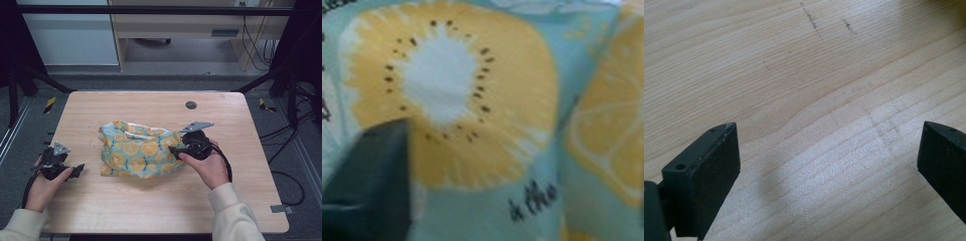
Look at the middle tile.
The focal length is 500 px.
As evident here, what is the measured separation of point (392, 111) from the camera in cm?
12.5

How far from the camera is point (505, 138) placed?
4.37 inches

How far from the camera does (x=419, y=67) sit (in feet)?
0.40

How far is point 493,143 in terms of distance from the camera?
0.11 metres

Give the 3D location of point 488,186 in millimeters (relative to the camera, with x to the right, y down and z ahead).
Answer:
(1, 16, 117)

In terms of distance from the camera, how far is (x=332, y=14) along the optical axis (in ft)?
0.44

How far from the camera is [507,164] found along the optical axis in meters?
0.11

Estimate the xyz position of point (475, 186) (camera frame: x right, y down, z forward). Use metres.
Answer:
(-0.002, 0.016, 0.119)

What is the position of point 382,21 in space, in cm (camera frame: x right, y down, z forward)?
(-2.5, -2.5, 12.8)

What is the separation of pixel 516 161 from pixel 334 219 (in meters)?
0.05

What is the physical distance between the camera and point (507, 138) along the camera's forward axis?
4.36 inches

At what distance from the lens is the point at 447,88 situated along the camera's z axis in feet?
0.39

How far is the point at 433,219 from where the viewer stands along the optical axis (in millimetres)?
128
